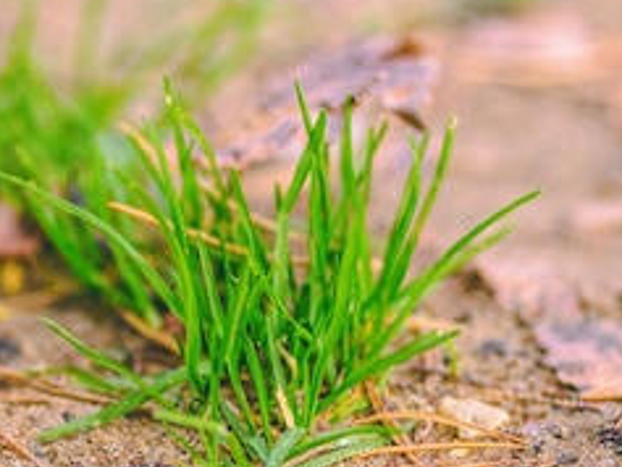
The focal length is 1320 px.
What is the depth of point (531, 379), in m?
0.268
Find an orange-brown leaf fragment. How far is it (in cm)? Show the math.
Position in the image: (339, 90)
Edge pixels: (221, 150), (431, 53)
Size in the image = sqrt((431 - 221)**2 + (150 - 53)**2) = 231 px
True size ~ 4.8 cm
Depth = focal length * true size / size in the image = 1320 * 4.8 / 231 = 27.4 cm
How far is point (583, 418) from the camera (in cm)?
25.9
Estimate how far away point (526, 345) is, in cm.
27.6
